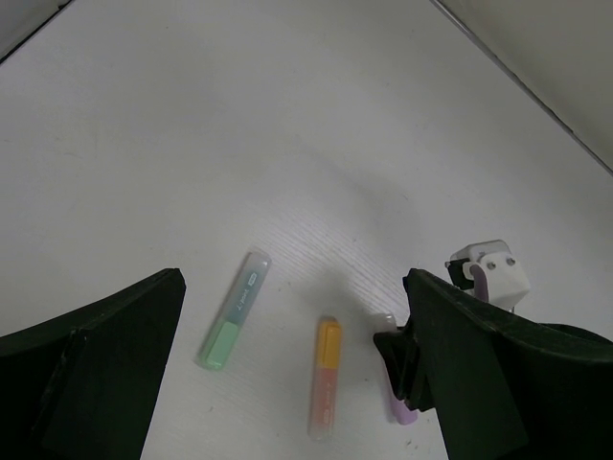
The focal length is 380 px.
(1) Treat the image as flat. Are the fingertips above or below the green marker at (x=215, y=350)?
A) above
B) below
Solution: A)
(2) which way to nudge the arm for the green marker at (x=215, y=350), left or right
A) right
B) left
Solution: B)
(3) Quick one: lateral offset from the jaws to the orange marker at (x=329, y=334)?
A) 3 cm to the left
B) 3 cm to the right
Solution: B)
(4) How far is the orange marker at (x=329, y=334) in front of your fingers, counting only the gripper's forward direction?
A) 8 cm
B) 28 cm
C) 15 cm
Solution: A)
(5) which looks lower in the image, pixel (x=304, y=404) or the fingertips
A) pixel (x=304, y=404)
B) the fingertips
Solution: A)
